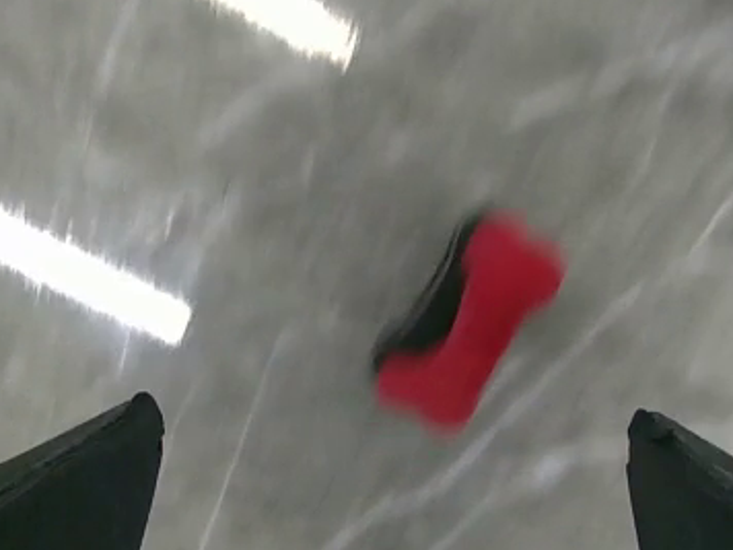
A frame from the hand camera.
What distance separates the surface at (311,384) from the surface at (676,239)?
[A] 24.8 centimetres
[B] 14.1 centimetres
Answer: B
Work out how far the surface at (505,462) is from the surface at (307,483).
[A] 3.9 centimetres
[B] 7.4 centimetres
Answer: B
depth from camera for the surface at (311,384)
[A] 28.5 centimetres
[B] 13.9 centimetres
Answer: A
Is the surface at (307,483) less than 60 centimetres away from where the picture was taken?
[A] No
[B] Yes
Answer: B
